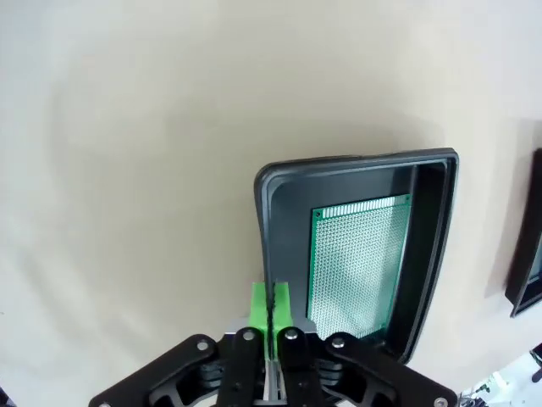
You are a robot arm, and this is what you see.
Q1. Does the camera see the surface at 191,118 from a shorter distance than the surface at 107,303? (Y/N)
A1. Y.

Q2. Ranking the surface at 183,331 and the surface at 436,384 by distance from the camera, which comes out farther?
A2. The surface at 183,331.

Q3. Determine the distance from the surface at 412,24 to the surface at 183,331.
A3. 27.1 cm.

